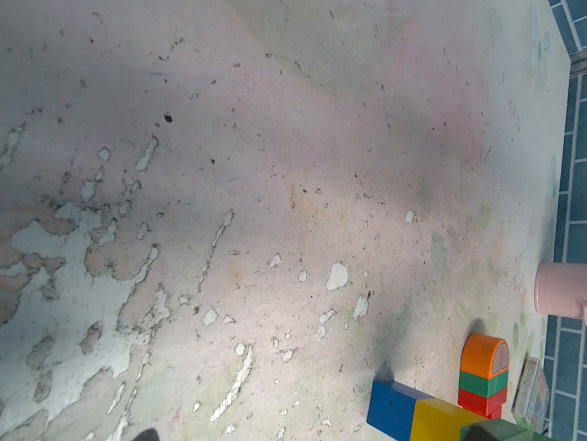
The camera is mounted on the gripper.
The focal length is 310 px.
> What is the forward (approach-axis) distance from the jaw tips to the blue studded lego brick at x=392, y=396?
10.4 cm
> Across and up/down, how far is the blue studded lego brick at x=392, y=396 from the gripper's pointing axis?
6.2 cm right; 10.9 cm down
